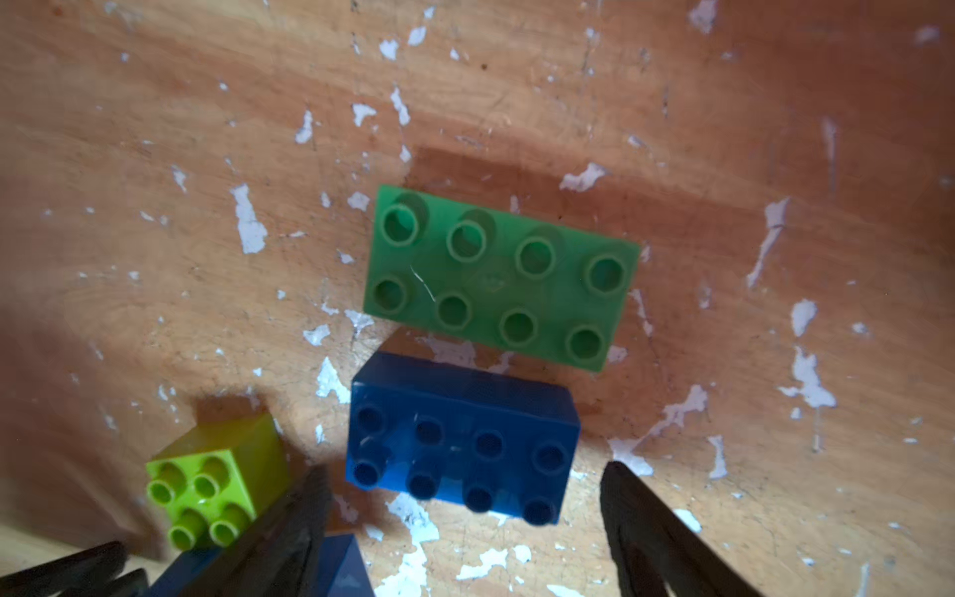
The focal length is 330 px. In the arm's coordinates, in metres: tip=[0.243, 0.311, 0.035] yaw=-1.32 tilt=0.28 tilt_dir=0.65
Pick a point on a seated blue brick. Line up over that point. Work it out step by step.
Seated blue brick: pixel (455, 434)
Spot straight below the gripper: (470, 483)
Gap right in the image: about -0.004 m
Gap up in the image: about 0.016 m
Image right, in the arm's axes = (cos(yaw), sin(yaw)) = (cos(-1.32), sin(-1.32)) = (0.248, -0.969)
Image up, in the arm's axes = (-sin(yaw), cos(yaw)) = (0.969, 0.248)
Move = gap right * image right + gap up * image up = -0.004 * (0.248, -0.969) + 0.016 * (0.969, 0.248) = (0.015, 0.008) m
New position = tip + move = (0.243, 0.311) + (0.015, 0.008) = (0.258, 0.319) m
Distance to move = sqrt(0.015^2 + 0.008^2) = 0.017 m
Already lined up (within 0.02 m)? 0.017 < 0.02, so yes
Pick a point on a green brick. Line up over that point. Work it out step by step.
Green brick: pixel (495, 278)
Spot straight below the gripper: (470, 483)
Gap right in the image: about 0.006 m
Gap up in the image: about 0.055 m
Image right, in the arm's axes = (cos(yaw), sin(yaw)) = (cos(-1.32), sin(-1.32)) = (0.248, -0.969)
Image up, in the arm's axes = (-sin(yaw), cos(yaw)) = (0.969, 0.248)
Move = gap right * image right + gap up * image up = 0.006 * (0.248, -0.969) + 0.055 * (0.969, 0.248) = (0.055, 0.008) m
New position = tip + move = (0.243, 0.311) + (0.055, 0.008) = (0.298, 0.319) m
Distance to move = sqrt(0.055^2 + 0.008^2) = 0.056 m
Already lined up (within 0.02 m)? 0.056 >= 0.02, so no
